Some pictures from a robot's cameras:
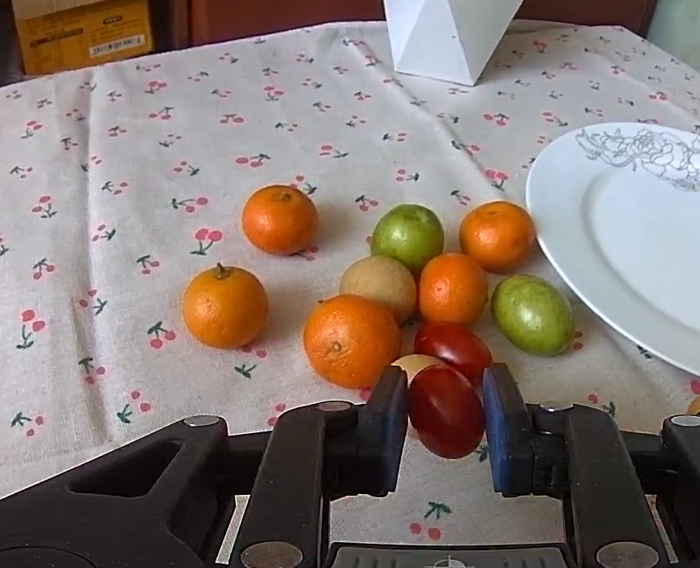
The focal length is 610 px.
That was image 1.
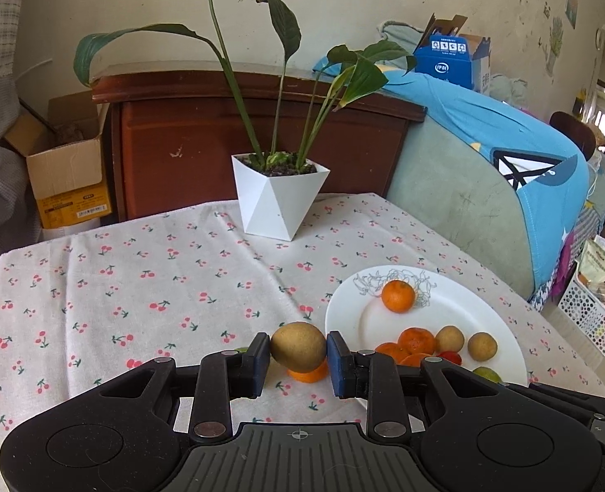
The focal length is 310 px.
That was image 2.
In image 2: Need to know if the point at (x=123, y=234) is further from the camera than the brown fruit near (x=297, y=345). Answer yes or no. yes
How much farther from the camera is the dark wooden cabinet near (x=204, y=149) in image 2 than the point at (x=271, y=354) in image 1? 0.113 m
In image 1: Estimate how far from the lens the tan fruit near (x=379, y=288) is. roughly 0.217 m
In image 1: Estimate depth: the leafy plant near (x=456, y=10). roughly 0.342 m
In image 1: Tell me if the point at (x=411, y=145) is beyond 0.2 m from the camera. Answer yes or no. yes
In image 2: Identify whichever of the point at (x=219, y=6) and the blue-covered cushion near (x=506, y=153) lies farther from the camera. the point at (x=219, y=6)
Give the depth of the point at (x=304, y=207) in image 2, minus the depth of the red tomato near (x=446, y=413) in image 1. 0.205 m
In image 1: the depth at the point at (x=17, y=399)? roughly 0.192 m
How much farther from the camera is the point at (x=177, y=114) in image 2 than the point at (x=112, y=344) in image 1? 0.075 m
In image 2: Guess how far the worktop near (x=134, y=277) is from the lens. roughly 0.255 m
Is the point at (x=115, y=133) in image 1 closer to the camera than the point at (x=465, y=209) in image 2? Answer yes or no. yes
